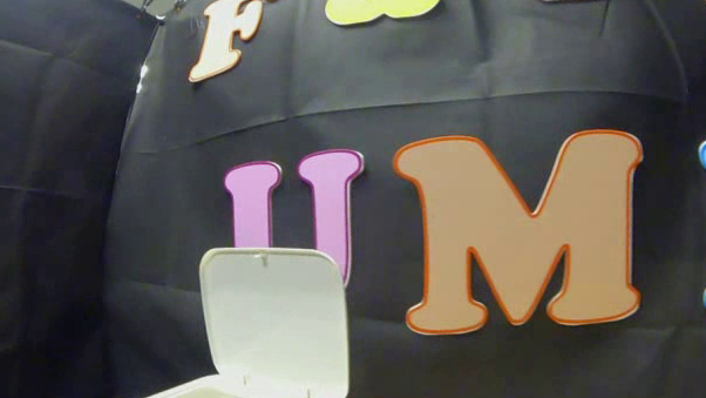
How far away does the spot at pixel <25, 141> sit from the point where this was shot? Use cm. ~69.0 centimetres
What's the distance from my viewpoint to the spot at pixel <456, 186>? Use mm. ~535 millimetres
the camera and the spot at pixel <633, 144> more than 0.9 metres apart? nope
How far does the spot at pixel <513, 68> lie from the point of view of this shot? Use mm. ~535 millimetres
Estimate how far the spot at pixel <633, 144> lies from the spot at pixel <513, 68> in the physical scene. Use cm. ~21.8 centimetres
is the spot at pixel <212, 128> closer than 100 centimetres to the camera yep
